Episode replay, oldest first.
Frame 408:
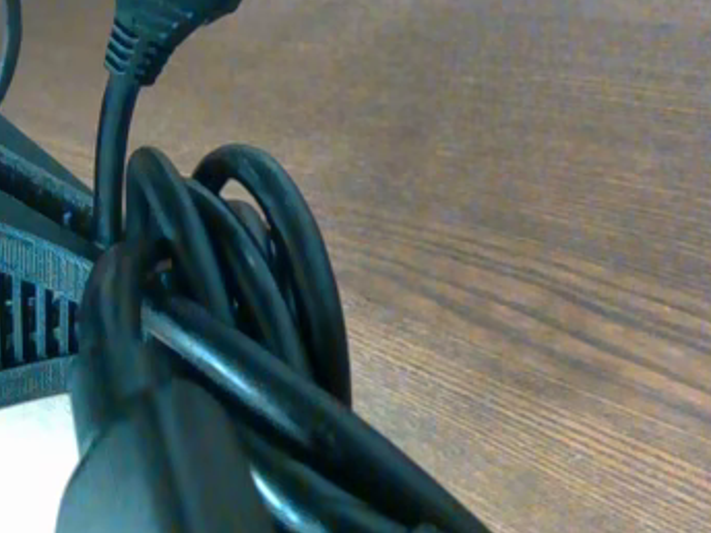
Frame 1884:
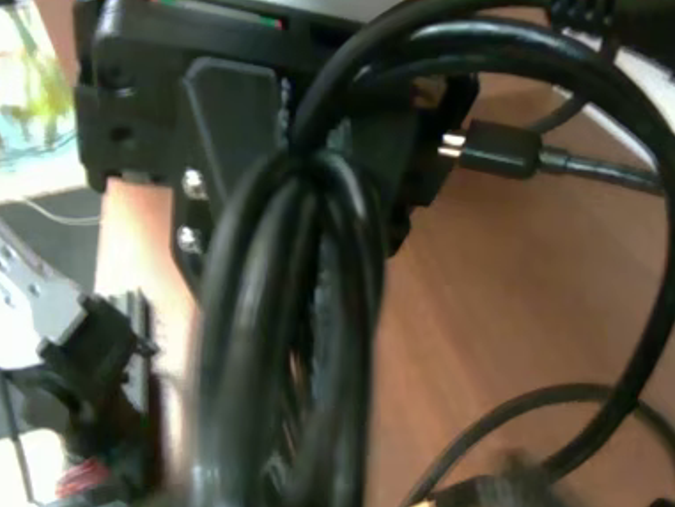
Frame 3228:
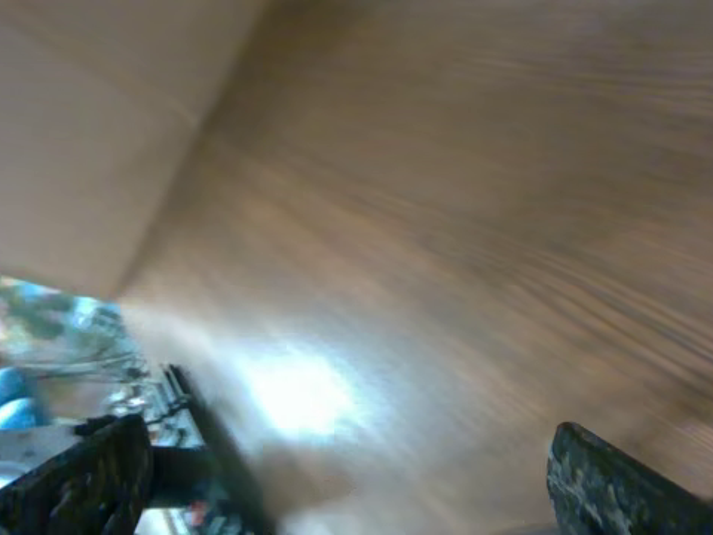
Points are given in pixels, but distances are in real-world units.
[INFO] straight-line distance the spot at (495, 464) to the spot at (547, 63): 33.9 centimeters
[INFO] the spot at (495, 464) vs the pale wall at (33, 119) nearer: the spot at (495, 464)
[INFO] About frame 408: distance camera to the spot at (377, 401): 27.5 centimeters
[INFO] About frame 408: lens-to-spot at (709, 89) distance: 25.5 centimeters
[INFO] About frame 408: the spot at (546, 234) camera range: 26.5 centimeters
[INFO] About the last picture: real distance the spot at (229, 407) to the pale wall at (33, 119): 58.6 centimeters
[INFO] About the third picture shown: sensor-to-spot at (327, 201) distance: 57.9 centimeters
